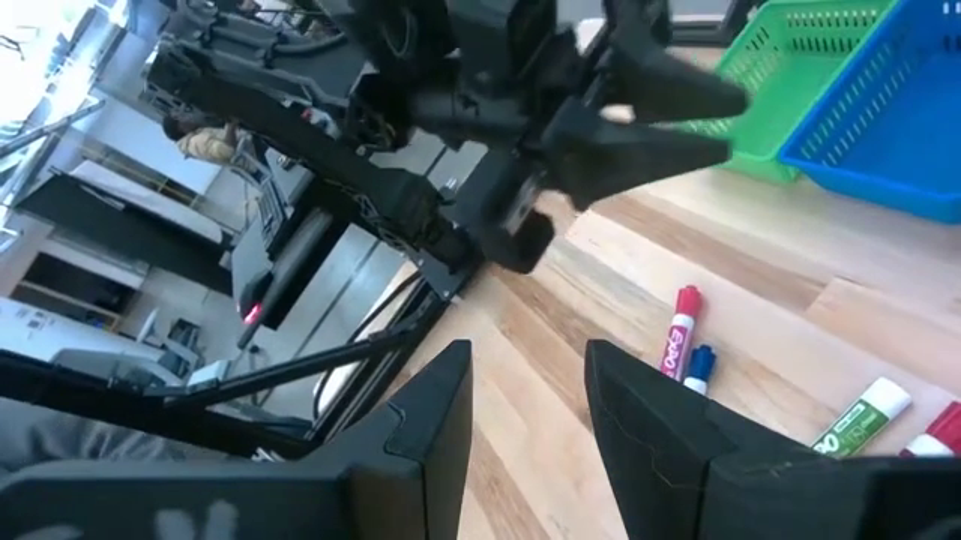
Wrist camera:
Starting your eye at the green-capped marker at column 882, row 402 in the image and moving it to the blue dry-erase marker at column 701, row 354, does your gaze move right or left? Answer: left
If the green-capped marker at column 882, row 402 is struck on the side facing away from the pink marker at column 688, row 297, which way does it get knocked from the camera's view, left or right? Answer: left
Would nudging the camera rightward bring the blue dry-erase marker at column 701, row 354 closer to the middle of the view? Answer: yes
